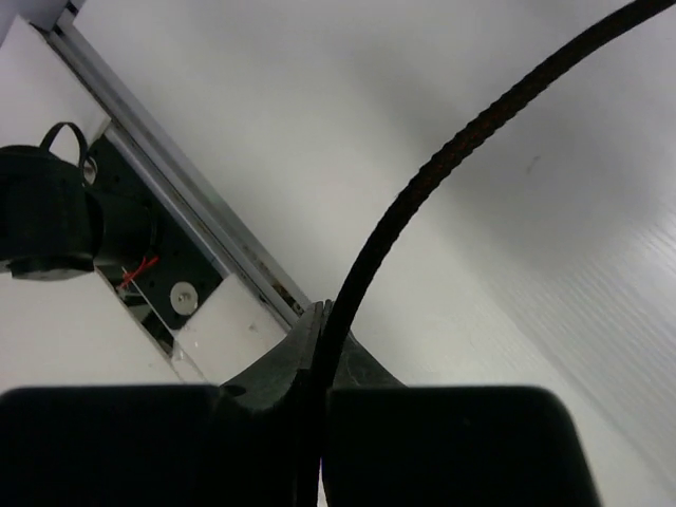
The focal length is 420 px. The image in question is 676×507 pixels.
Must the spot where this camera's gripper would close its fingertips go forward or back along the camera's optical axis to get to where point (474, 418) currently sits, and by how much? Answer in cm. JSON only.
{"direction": "back", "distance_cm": 11.7}

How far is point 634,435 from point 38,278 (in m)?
0.409

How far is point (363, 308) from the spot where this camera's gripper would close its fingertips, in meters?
0.177

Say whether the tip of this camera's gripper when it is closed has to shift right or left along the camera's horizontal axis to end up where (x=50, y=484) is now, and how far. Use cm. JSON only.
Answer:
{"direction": "left", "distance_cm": 1.6}

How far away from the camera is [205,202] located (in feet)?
1.220

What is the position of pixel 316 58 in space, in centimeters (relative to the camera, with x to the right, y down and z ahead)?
(-1.9, -15.8, 33.1)

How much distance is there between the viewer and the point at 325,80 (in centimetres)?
32.9

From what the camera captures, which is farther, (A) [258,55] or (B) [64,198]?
(A) [258,55]

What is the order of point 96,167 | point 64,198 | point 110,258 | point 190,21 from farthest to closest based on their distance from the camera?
point 96,167 → point 190,21 → point 110,258 → point 64,198

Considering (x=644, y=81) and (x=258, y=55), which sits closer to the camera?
(x=644, y=81)

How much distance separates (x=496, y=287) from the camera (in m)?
0.287

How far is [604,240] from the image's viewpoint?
10.38 inches

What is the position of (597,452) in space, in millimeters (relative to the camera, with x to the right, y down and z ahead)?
(167, 127, 267)

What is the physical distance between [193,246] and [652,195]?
0.345 metres

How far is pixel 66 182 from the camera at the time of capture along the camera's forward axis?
0.282 meters

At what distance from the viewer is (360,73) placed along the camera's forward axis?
1.046 feet

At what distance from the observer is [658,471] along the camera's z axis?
10.08 inches

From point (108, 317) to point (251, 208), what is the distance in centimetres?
19.8

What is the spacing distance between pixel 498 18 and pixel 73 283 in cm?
45.7

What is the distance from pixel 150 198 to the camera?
1.271 ft

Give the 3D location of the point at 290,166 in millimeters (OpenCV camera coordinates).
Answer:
(-40, -74, 341)

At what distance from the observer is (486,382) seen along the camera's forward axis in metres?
0.292

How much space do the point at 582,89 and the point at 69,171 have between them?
348 millimetres

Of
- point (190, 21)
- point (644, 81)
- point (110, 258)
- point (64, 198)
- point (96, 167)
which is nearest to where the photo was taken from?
point (644, 81)

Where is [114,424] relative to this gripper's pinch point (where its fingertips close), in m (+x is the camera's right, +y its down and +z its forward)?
(-0.012, -0.006, -0.117)

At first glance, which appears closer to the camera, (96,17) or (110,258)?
(110,258)

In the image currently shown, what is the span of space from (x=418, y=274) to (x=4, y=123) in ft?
1.580
